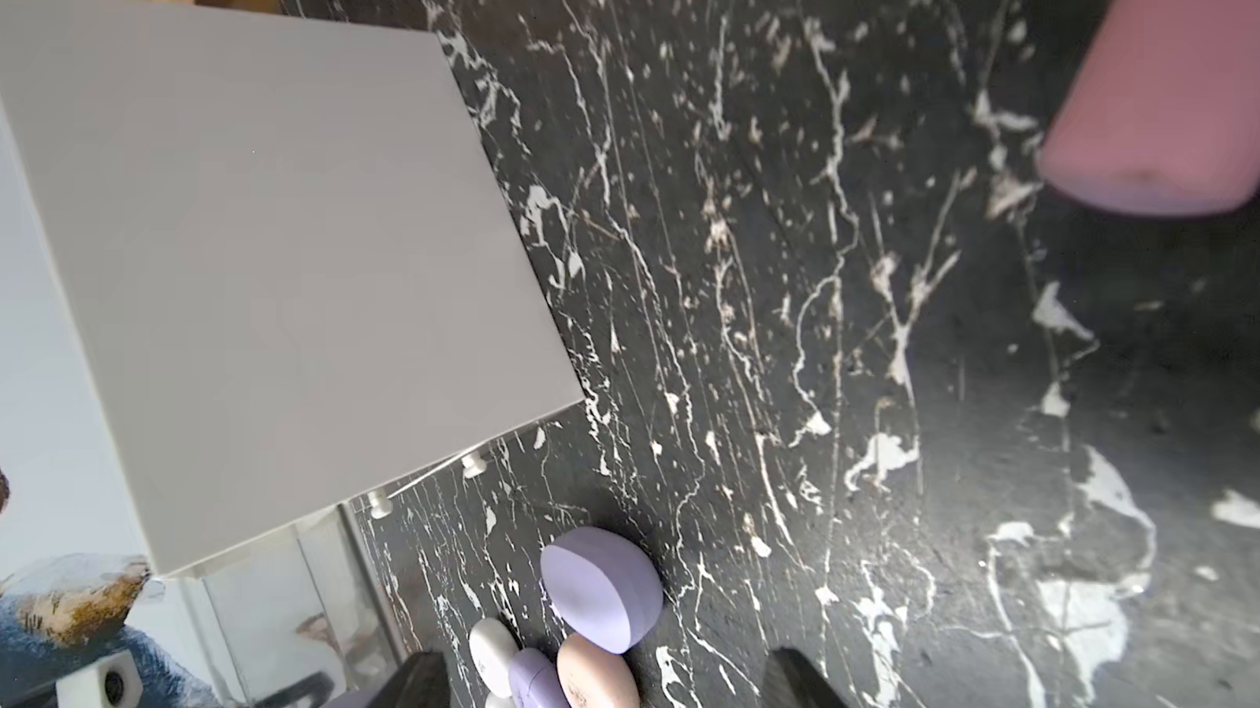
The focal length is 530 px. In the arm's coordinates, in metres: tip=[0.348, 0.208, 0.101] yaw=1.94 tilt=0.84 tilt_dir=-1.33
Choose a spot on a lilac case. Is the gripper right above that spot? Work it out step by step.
Lilac case: pixel (542, 705)
Where the gripper would land: (838, 488)
Offset right in the picture ~ -0.137 m
Offset up in the picture ~ -0.196 m
Picture right, in the arm's axes = (cos(yaw), sin(yaw)) = (cos(1.94), sin(1.94)) = (-0.361, 0.933)
Picture up, in the arm's axes = (-sin(yaw), cos(yaw)) = (-0.933, -0.361)
Move = offset right * picture right + offset up * picture up = -0.137 * (-0.361, 0.933) + (-0.196) * (-0.933, -0.361) = (0.232, -0.057) m
Goal = tip + move = (0.348, 0.208) + (0.232, -0.057) = (0.580, 0.151) m
Distance to move = sqrt(0.232**2 + (-0.057)**2) = 0.239 m
Lined up (within 0.02 m)? 0.239 >= 0.02, so no
